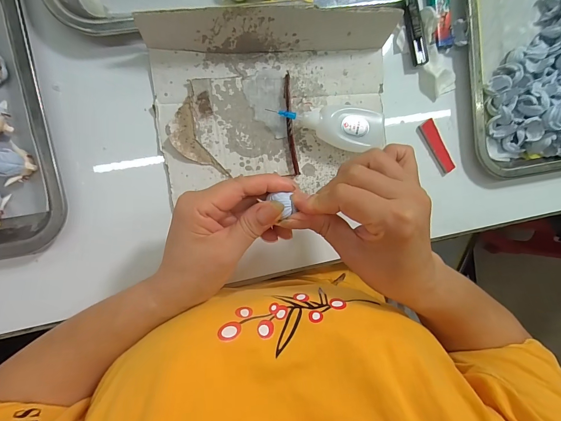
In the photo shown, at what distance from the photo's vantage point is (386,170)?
0.660 feet

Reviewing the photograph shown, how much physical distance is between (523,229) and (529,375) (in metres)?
1.185

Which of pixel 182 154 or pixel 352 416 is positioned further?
pixel 182 154

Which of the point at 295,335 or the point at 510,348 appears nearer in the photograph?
the point at 295,335

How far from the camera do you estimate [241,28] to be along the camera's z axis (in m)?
0.258

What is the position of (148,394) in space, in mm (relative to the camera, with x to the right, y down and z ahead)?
(-75, 105, 166)

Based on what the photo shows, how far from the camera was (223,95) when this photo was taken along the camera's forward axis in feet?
0.940

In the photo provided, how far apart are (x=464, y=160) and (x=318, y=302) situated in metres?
0.258

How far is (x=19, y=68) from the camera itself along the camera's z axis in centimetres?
24.2

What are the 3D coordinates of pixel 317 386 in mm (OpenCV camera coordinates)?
(23, 109, 181)

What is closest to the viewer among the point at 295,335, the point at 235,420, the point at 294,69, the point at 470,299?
the point at 235,420

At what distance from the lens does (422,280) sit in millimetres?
205

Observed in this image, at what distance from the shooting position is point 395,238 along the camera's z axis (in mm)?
179

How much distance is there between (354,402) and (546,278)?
158.6cm

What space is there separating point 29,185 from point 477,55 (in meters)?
0.466

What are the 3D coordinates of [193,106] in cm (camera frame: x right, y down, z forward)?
(-8.4, -10.1, 28.2)

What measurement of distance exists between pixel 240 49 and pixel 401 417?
31.9 cm

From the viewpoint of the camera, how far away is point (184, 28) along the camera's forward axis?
0.827ft

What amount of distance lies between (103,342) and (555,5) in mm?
563

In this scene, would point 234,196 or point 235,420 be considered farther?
point 234,196

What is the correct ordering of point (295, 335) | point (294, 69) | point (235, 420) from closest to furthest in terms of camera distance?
1. point (235, 420)
2. point (295, 335)
3. point (294, 69)

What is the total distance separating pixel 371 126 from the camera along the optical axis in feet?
0.942

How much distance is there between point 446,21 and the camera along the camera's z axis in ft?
1.030
